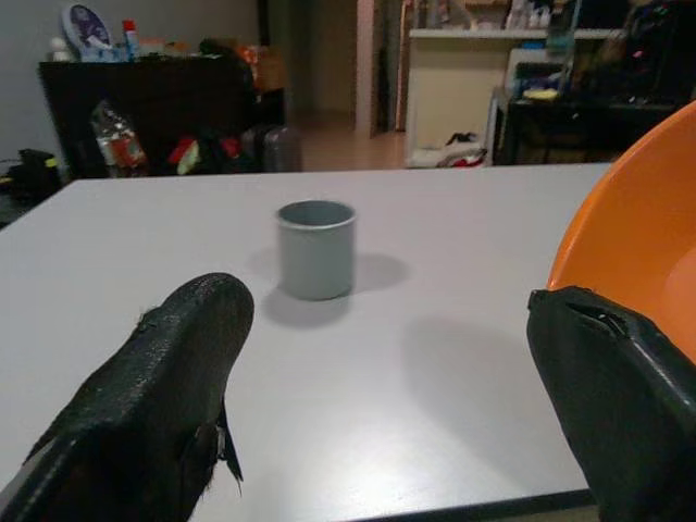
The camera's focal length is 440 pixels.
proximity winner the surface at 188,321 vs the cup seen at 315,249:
The surface at 188,321.
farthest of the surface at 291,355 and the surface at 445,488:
The surface at 291,355.
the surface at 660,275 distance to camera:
9 in.
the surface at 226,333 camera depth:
3 in.
